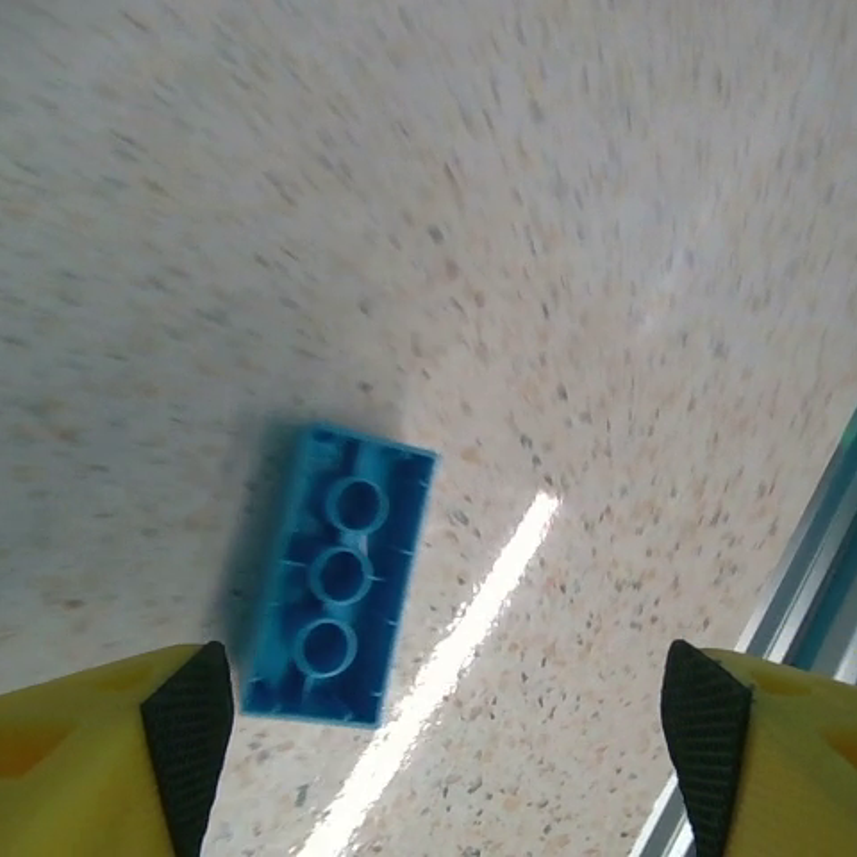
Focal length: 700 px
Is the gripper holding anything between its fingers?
No, the gripper's fingers are open and not holding anything.
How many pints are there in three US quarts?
Six pints
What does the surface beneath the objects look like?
It is a pale, glossy surface covered in small brown and grey speckles.
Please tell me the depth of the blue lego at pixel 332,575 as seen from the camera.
about 15.6 cm
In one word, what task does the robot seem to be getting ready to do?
Grasping
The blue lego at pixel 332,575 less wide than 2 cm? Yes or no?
no
